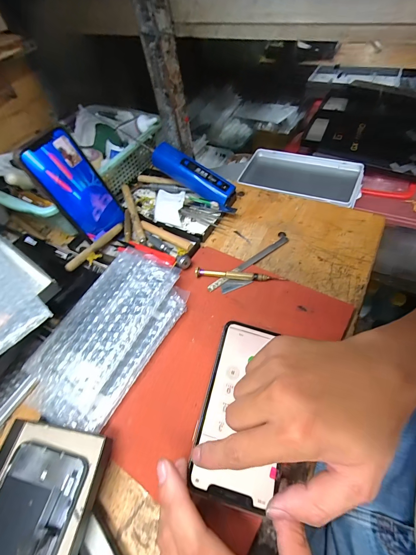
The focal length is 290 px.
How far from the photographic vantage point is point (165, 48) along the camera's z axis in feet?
1.071

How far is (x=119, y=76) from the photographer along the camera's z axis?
2.338 feet

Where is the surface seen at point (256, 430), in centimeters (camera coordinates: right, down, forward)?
(3.2, 10.1, 19.0)

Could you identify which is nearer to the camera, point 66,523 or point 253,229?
point 66,523

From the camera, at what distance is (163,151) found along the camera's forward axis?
1.362 ft

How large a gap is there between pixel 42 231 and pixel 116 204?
130 millimetres

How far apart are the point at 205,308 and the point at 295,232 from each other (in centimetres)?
16.4

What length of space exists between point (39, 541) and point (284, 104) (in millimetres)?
840

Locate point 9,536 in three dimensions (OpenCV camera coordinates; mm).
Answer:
(-150, 195, 216)

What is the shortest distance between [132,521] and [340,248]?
35.2 centimetres

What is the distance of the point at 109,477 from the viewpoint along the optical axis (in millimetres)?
252

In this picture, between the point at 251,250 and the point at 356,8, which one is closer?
the point at 356,8

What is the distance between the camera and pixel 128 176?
0.462 meters

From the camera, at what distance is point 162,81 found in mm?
351

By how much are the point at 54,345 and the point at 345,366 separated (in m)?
0.272

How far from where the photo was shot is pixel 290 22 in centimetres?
27.5

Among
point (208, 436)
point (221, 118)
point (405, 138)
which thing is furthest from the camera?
point (221, 118)

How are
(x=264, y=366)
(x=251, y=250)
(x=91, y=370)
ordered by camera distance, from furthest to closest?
(x=251, y=250), (x=91, y=370), (x=264, y=366)

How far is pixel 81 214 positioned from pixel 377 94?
1.727 feet

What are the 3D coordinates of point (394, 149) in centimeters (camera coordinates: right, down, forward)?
(28.5, -19.5, 43.8)

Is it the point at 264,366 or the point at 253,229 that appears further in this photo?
the point at 253,229

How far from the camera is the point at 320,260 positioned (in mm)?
357

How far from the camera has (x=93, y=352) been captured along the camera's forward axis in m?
0.287
